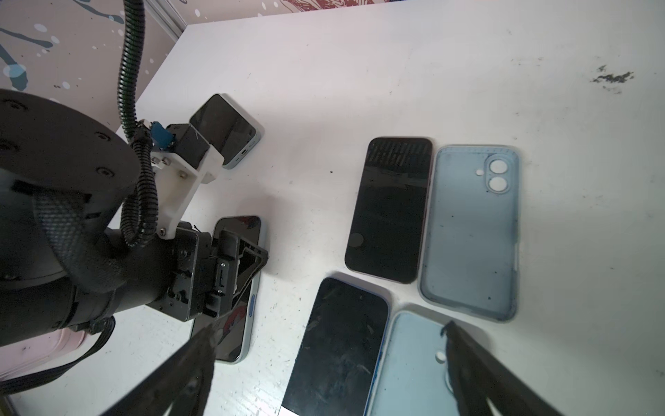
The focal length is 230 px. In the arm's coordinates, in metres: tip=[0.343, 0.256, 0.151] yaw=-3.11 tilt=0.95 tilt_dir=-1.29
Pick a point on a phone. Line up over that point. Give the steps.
Phone: at (231, 334)
Spot straight below the gripper: (379, 332)
Error right in the image ~ -0.154 m
Error up in the image ~ -0.005 m
Image right, in the arm's axes = (cos(yaw), sin(yaw)) = (cos(-3.11), sin(-3.11)) = (-1.000, -0.032)
Image up, in the arm's axes = (-sin(yaw), cos(yaw)) = (0.032, -1.000)
Move = error right * image right + error up * image up = -0.154 * (-1.000, -0.032) + (-0.005) * (0.032, -1.000) = (0.154, 0.010) m
Goal = tip + move = (0.343, 0.256) + (0.154, 0.010) = (0.497, 0.266) m
Length of the move = sqrt(0.154**2 + 0.010**2) = 0.154 m
Already lined up (within 0.02 m)? 0.154 >= 0.02, so no
